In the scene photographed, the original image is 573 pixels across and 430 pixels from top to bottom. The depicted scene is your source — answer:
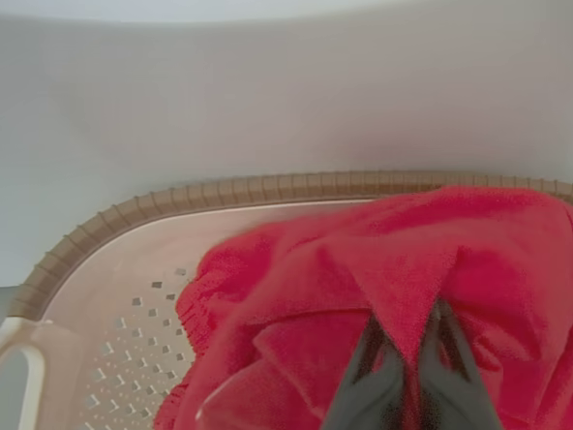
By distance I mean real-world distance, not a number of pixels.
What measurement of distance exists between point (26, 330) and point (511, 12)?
202 millimetres

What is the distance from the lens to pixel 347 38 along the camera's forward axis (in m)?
0.137

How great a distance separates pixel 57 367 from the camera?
214 mm

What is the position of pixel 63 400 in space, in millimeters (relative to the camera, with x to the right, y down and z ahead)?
(-91, 77, 214)

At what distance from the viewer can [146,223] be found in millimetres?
221

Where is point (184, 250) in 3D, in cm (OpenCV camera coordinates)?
(-4.5, 1.7, 23.4)

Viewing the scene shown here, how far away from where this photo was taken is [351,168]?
20.1 centimetres

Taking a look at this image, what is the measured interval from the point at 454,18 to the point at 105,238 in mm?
162

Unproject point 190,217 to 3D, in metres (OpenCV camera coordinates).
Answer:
(-0.039, 0.002, 0.219)

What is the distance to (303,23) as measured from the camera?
13.6 centimetres

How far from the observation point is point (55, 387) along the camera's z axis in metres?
0.211

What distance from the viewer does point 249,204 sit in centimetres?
21.1

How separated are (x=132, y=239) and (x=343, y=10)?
0.148 meters

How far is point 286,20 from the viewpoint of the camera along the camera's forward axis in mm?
136

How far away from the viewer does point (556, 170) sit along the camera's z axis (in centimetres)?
17.4
